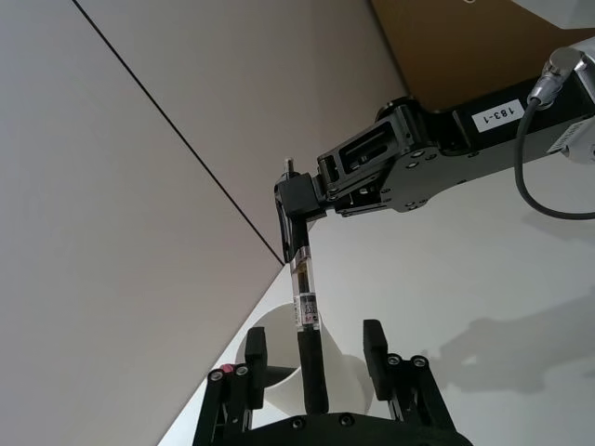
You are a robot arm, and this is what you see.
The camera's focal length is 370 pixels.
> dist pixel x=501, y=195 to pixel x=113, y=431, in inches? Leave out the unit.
21.7
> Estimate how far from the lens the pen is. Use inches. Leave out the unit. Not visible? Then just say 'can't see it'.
7.0
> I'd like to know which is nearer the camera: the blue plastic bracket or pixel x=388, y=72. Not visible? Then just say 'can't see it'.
can't see it
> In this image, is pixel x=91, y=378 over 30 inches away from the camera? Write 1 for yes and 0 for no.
0
